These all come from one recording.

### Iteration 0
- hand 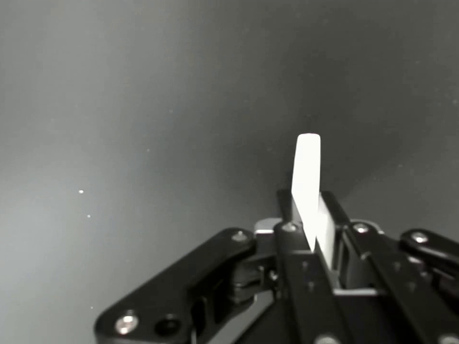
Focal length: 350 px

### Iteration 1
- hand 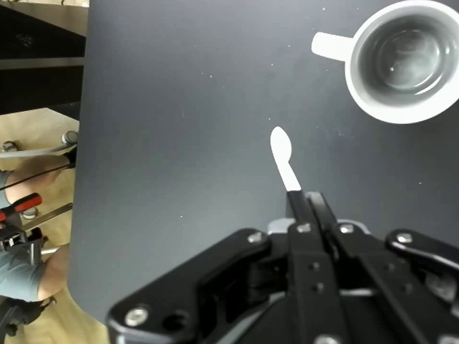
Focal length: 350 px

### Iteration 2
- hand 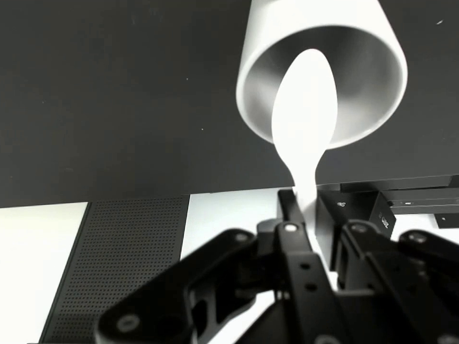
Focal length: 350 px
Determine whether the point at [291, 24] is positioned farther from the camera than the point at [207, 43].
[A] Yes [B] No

B

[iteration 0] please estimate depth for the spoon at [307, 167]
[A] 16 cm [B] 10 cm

A

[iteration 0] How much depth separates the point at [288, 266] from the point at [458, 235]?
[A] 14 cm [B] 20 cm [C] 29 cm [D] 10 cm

D

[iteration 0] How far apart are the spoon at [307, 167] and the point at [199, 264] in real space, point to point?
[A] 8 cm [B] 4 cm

A

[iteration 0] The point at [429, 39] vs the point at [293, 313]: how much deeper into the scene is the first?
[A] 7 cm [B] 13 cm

A

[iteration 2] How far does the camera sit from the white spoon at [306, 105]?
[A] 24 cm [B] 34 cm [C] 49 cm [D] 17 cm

D

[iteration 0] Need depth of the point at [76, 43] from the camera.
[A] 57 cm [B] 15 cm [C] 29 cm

B

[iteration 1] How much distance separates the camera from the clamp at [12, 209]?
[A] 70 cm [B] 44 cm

A

